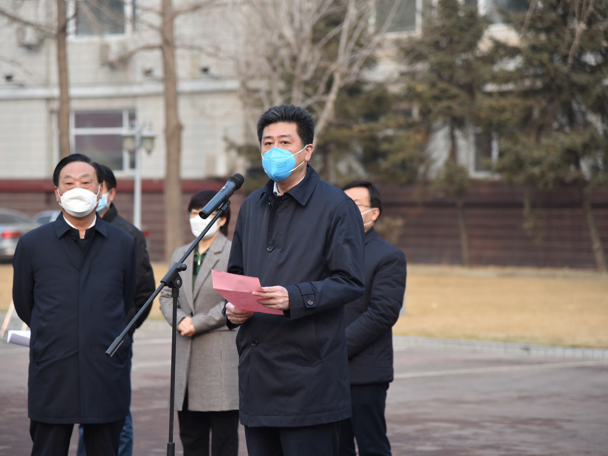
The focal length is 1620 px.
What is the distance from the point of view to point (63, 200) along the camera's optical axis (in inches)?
346

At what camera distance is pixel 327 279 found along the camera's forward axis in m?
6.85

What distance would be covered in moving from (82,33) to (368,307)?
4324 centimetres

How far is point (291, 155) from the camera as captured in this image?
7.20 metres

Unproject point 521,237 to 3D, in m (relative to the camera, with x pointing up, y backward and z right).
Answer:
(-0.29, -50.53, 6.77)

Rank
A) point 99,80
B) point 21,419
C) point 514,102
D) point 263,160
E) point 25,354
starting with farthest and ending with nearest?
point 99,80
point 514,102
point 25,354
point 21,419
point 263,160

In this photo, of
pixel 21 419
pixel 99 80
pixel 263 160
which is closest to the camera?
pixel 263 160

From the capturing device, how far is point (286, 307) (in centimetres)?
662

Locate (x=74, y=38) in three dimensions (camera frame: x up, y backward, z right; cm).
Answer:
(708, -6046, -858)

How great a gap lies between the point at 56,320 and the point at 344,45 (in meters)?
34.8

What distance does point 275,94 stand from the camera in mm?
43495

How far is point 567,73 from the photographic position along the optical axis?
1762 inches

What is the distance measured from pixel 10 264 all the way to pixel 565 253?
18.7 m

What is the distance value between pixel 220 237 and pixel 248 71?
113ft

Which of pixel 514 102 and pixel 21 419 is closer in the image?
pixel 21 419

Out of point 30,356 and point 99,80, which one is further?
point 99,80

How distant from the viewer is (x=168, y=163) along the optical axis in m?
43.8

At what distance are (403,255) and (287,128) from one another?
10.9 feet

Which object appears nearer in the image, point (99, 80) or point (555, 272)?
point (555, 272)

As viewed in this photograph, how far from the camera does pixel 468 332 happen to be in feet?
84.5

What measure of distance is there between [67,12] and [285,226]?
117 ft

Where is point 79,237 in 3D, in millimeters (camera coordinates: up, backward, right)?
(-51, -8778, -1219)

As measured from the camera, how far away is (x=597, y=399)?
17.2 metres
